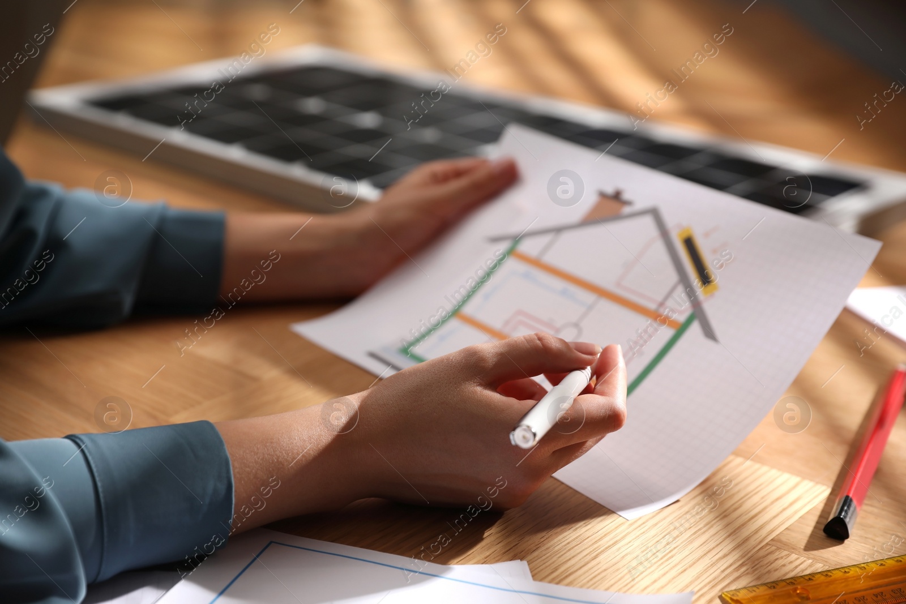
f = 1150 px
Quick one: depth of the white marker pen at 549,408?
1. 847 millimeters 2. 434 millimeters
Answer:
2
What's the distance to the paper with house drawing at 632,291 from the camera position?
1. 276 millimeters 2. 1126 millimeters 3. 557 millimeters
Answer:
3
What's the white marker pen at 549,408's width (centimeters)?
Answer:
1.0 centimeters.
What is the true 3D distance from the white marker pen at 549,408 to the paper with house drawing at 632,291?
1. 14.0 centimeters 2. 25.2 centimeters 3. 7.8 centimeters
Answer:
1
